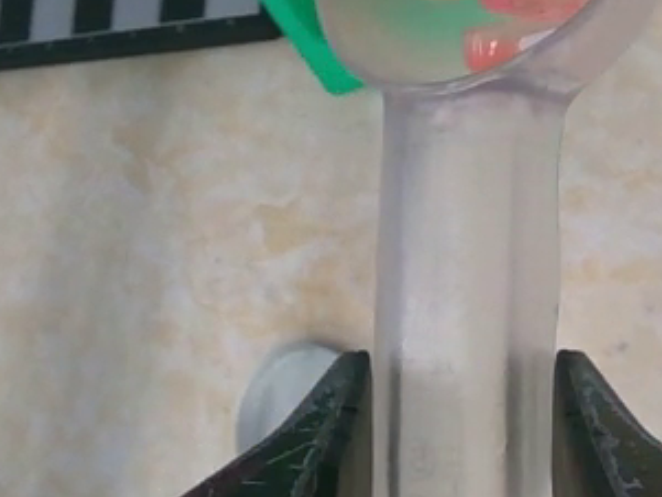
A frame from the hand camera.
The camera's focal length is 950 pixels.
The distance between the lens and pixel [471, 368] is 12.8 cm.
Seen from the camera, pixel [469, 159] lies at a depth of 13.0 cm.
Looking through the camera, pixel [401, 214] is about 13.3 cm away.
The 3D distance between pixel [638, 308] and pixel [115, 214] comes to 32.0 cm.
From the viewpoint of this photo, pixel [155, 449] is 53.3 cm away.
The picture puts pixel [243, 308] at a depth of 50.6 cm.
